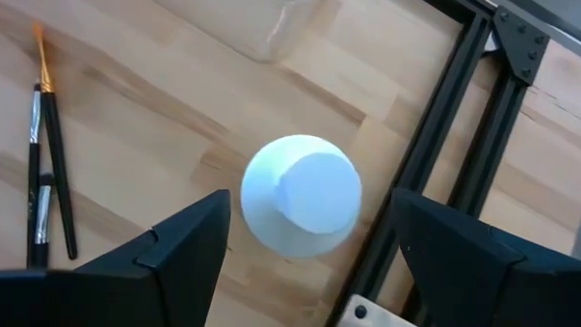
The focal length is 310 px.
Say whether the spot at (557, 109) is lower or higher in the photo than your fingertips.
higher
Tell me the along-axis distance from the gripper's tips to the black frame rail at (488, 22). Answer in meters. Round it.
approximately 0.23 m
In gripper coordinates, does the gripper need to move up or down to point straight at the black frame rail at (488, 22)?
up
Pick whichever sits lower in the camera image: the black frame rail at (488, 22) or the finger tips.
the finger tips
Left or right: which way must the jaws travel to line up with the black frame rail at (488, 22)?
right
